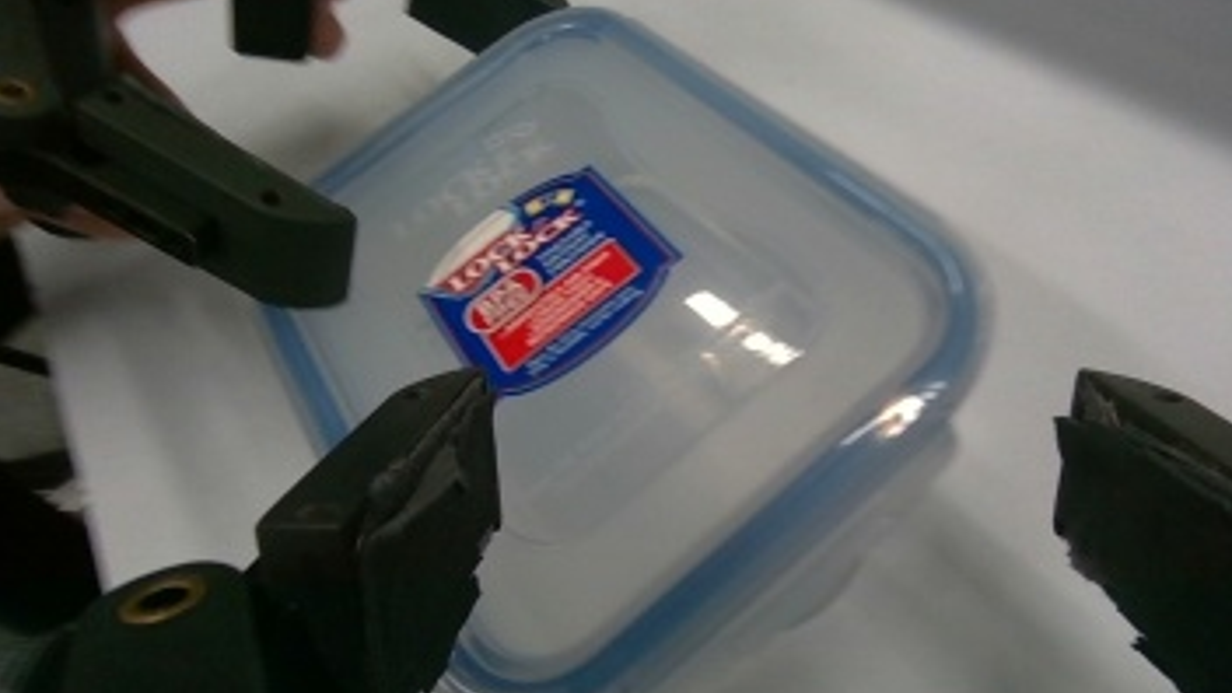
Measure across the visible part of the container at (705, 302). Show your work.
Real size ≈ 12.7 cm
Opposite edges: (497, 48), (775, 629)
Apparent size = √((775 - 497)² + (629 - 48)²) = 644 px
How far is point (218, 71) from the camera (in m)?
0.278
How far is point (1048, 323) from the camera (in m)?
0.154
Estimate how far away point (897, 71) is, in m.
0.198
